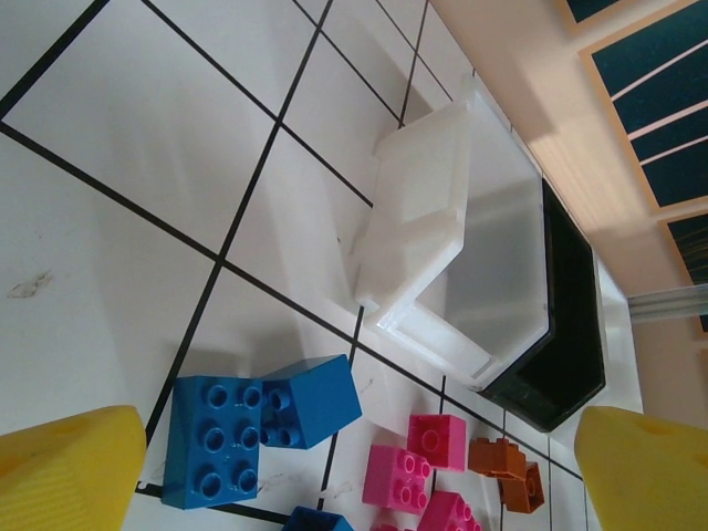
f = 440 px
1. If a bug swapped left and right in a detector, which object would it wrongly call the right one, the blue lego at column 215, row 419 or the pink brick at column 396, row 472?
the blue lego
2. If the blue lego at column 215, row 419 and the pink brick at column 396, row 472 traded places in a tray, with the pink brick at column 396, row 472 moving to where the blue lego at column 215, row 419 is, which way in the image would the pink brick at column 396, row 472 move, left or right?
left
